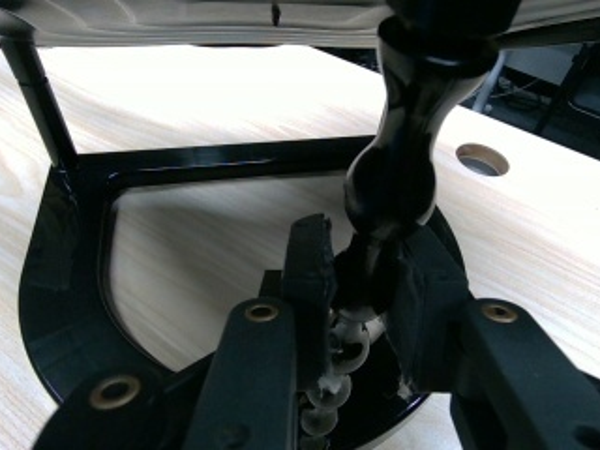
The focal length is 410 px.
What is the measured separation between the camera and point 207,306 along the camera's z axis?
9.47 inches

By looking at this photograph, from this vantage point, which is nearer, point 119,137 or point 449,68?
point 449,68

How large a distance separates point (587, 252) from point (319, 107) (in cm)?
26.5

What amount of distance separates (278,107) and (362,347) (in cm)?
32.7

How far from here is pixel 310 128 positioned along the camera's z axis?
38.0cm

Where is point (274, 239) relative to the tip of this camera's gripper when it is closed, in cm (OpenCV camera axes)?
(-3.1, 0.3, 16.9)

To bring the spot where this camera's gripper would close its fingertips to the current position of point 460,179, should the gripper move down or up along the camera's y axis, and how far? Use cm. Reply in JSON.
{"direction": "up", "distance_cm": 4.6}

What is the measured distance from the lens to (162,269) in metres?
0.256

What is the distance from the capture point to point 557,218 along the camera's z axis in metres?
0.324

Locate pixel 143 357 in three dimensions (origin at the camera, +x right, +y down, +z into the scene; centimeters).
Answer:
(-7.7, 6.6, 20.5)

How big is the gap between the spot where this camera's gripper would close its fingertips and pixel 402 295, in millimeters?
28

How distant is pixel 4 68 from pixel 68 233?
256 mm

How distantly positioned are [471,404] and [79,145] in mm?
346

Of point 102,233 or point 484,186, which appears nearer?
point 102,233

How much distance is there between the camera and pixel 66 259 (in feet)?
0.792

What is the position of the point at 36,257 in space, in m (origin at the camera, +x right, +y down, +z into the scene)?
(-0.151, 0.019, 0.240)

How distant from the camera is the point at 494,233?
30.4 centimetres

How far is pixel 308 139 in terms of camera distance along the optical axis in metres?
0.348

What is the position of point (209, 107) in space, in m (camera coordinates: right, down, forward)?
(-0.085, -0.111, 0.388)

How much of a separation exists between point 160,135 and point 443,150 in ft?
0.832

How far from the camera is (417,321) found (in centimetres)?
7.7

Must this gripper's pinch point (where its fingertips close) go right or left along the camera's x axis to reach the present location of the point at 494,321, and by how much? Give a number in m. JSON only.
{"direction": "right", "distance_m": 0.018}

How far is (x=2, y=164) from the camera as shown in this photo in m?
0.309

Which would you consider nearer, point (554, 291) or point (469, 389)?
point (469, 389)

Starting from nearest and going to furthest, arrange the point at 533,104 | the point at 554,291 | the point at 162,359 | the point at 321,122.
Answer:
the point at 162,359, the point at 554,291, the point at 321,122, the point at 533,104

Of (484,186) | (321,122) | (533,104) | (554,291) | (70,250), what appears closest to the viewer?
(70,250)
